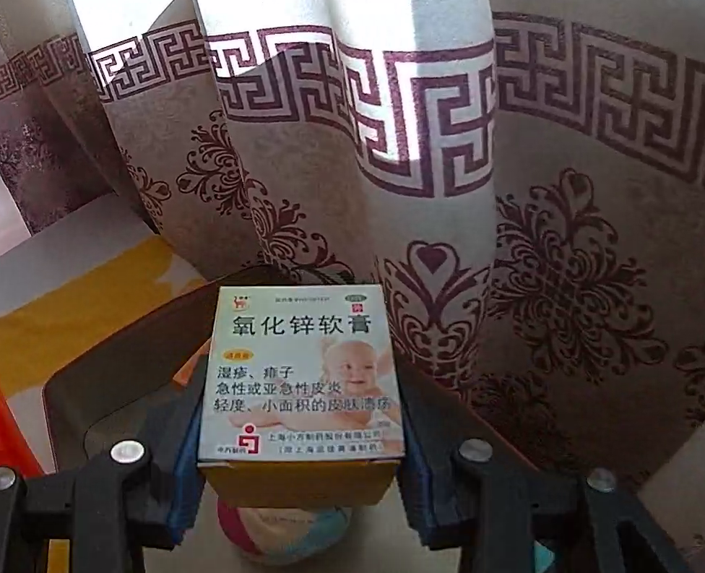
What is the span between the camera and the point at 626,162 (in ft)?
0.52

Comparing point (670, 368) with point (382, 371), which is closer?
point (382, 371)

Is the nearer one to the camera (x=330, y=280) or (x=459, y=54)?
(x=459, y=54)

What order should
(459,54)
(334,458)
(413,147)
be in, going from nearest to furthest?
1. (334,458)
2. (459,54)
3. (413,147)

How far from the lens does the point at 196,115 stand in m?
0.35

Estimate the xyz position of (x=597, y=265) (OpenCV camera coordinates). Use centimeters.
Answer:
(12.6, -0.8, 20.2)

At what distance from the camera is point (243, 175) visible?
9.93 inches

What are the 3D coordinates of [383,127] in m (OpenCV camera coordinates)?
(0.010, -0.050, 0.134)

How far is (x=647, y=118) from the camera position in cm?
14.0

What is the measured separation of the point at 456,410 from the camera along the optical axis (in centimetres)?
10.1

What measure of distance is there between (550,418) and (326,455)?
269 millimetres

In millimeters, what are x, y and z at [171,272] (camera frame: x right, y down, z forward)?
(-172, -12, 399)

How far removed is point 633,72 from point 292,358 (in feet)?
0.54

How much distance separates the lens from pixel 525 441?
1.121 ft

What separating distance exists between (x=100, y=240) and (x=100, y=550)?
1.683ft

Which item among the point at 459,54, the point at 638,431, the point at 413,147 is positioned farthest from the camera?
the point at 638,431

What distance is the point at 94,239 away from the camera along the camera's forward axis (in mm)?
484

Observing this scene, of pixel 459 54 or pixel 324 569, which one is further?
pixel 324 569

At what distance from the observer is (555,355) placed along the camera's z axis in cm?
26.5

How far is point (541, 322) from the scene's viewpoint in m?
0.26

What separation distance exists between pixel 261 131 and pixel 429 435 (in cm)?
18.0

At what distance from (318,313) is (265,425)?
33 millimetres

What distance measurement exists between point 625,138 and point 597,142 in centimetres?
1.5
